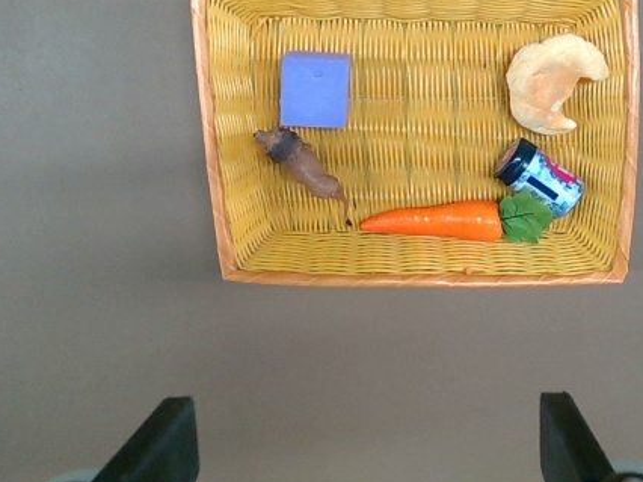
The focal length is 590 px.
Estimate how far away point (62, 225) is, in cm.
61.3
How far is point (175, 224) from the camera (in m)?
0.613
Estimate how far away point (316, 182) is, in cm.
55.1
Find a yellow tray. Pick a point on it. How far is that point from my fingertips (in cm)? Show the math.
Where the fingertips would meet: pixel (371, 402), depth ≈ 16.4 cm
Yellow tray: pixel (430, 40), depth ≈ 57.2 cm
Forward = object depth - fingertip depth = 57.2 - 16.4 = 40.8 cm
Right of the fingertips ≈ 3.2 cm
Down from the fingertips ≈ -20.6 cm
Total distance = √(forward² + right² + down²) = √(40.8² + 3.2² + (-20.6)²) = 45.8 cm
